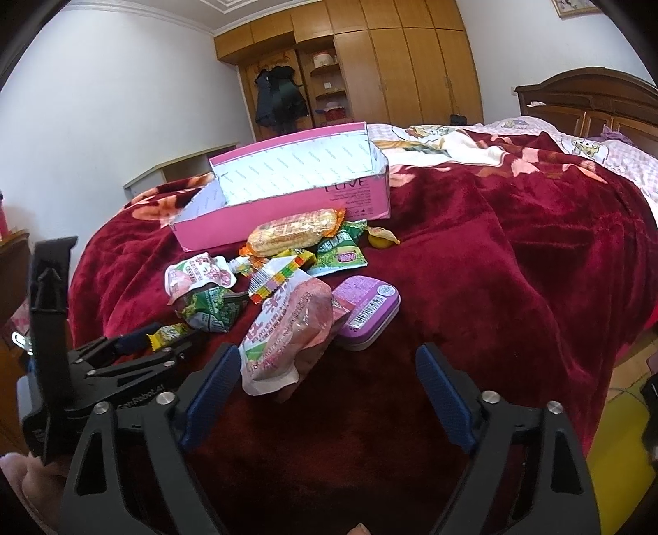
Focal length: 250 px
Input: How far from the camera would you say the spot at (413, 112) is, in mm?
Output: 2328 mm
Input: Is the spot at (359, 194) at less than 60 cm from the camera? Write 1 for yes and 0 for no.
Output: 1
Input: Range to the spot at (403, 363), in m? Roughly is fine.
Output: 0.14 m
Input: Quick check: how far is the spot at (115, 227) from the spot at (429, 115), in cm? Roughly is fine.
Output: 304 cm
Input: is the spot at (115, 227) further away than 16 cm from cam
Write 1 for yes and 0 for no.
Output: 1
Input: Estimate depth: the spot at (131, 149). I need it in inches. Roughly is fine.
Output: 49 in
